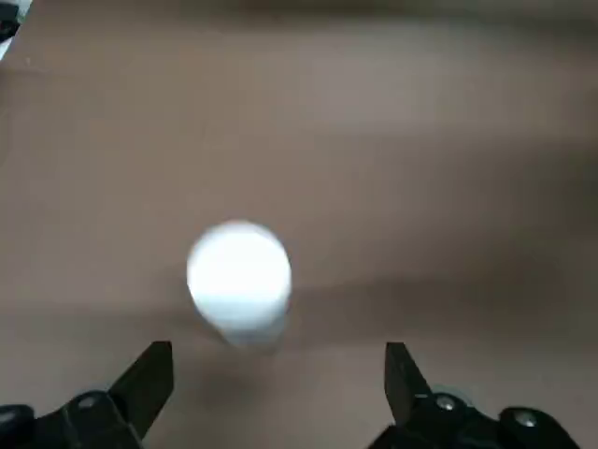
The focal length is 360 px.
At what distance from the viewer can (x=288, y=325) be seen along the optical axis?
1.254 feet

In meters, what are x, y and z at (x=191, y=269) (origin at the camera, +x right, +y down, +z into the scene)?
(-0.065, 0.024, 0.216)

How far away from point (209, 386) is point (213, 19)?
0.53 meters

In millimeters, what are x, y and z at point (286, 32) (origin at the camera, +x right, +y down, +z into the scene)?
(-22, -308, 562)

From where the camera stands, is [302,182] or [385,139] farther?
[385,139]

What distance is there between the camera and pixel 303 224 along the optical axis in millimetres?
431

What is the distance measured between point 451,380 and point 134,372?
0.34 meters

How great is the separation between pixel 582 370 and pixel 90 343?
511 millimetres

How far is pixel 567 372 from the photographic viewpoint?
37.5 centimetres

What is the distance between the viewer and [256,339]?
22.4 cm

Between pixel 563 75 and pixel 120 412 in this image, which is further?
pixel 563 75

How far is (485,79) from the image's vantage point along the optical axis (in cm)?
54.2

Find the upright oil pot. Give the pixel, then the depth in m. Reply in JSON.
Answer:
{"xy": [238, 275], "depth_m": 0.213}

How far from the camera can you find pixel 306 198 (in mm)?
444

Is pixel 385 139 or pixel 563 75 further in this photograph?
pixel 563 75

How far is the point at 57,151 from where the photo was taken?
1.494 feet

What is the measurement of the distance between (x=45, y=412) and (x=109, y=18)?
54.8cm

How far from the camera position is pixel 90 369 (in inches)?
14.02
